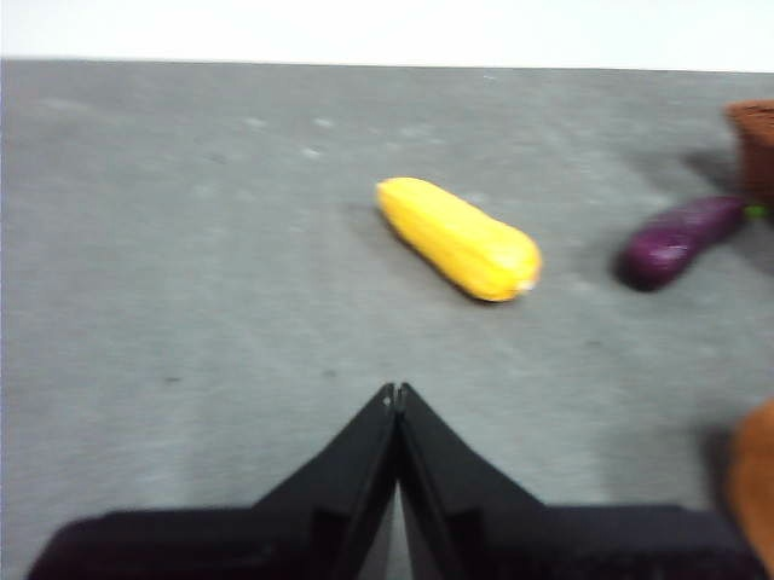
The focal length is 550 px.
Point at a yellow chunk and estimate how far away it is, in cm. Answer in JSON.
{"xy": [490, 259], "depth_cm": 30.0}
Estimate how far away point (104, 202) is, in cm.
37.6
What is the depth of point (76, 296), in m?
0.298
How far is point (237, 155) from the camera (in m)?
0.451
